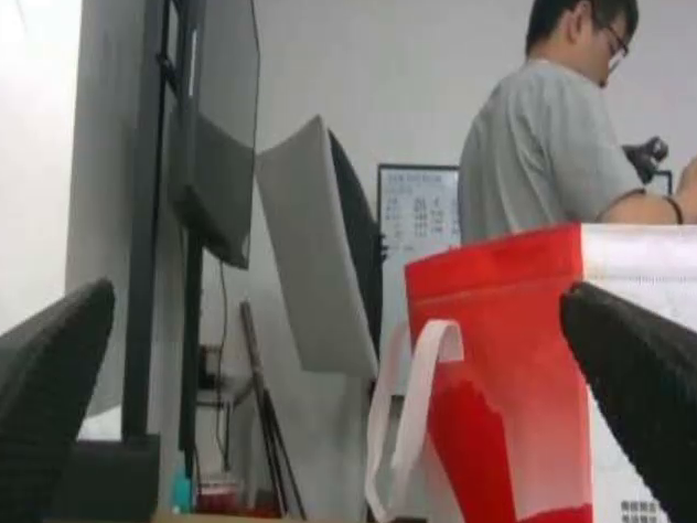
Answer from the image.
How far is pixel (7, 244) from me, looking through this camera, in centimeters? 84.1
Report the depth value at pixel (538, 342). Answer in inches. 13.3
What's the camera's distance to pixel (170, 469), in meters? 1.426
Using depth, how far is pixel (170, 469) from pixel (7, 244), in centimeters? 74.7
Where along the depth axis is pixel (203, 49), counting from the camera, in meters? 0.868
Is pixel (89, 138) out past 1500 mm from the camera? no
